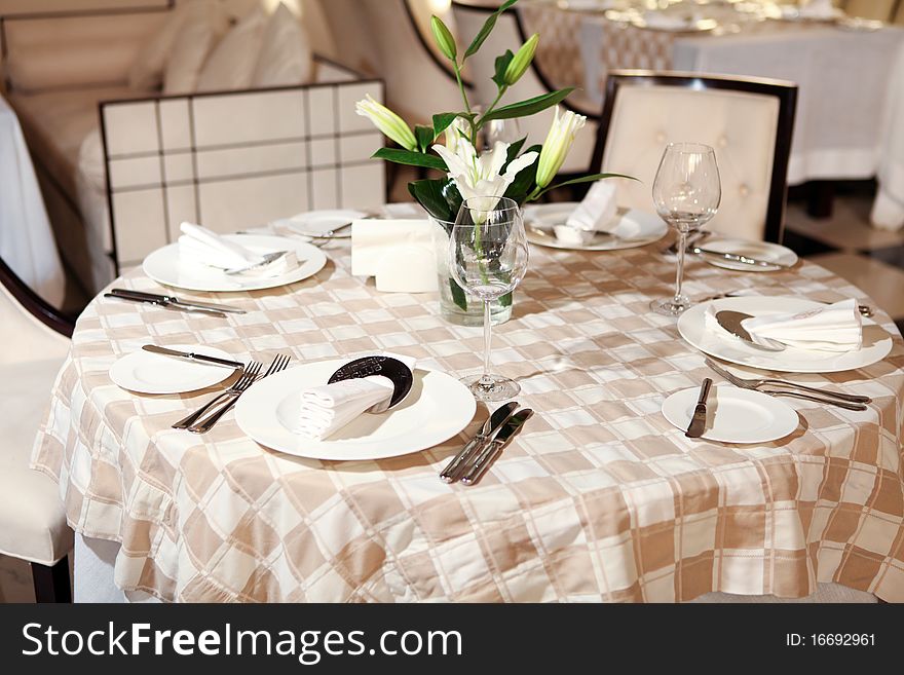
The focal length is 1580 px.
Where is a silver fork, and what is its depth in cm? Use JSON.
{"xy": [786, 383], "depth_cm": 187.7}
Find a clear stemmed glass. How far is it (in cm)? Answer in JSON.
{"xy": [488, 271], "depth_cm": 180.0}
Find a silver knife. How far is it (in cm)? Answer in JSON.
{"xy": [174, 301], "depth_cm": 211.4}
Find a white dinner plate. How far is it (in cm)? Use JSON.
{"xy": [363, 433], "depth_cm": 174.1}
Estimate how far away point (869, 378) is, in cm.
190.6
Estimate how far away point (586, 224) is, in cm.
243.2
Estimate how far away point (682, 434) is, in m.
1.764
